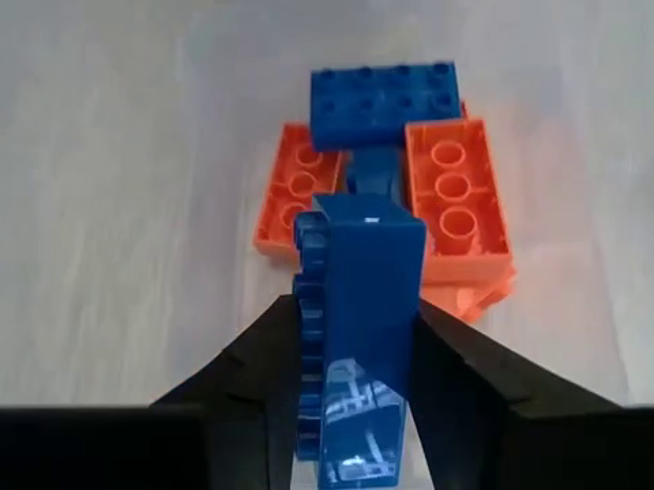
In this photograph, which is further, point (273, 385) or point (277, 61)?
point (277, 61)

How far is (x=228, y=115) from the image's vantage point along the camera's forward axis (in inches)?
9.92

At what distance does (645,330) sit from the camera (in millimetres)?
202

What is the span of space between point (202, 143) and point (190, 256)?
0.067 m

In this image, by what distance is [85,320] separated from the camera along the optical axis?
0.219 metres

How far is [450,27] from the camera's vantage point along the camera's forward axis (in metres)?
0.259

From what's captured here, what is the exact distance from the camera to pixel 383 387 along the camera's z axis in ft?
0.306

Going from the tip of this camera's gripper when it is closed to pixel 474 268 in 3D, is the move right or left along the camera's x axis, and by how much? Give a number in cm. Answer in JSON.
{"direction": "right", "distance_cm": 4.8}

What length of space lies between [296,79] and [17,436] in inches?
9.81

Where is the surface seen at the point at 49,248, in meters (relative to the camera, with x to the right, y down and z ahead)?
(-0.153, 0.002, 0.233)

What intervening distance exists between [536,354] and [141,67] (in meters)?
0.272

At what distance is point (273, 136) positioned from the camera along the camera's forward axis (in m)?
0.245

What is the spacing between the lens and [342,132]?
0.619 feet

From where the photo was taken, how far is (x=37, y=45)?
0.921 ft

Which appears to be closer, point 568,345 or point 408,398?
point 408,398

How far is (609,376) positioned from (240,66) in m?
0.248

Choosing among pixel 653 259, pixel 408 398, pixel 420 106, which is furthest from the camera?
pixel 653 259

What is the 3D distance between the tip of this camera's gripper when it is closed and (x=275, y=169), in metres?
0.112

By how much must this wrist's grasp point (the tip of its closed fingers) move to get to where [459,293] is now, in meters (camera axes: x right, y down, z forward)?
(0.045, 0.000, 0.058)

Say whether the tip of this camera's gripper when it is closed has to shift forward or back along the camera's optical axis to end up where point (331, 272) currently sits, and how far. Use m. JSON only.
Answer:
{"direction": "back", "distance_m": 0.022}

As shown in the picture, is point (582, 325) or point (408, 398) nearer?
point (408, 398)

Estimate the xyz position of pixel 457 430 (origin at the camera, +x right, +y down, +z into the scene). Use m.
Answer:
(0.021, 0.030, 0.073)

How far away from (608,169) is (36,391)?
11.99 inches

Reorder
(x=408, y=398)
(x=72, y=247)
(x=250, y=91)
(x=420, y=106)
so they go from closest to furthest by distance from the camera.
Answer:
1. (x=408, y=398)
2. (x=420, y=106)
3. (x=72, y=247)
4. (x=250, y=91)

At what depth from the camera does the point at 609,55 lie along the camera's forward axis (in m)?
0.246

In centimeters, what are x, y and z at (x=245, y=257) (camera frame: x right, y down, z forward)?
(-4.2, 0.7, 22.4)

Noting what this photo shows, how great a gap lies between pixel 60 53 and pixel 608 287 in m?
0.343
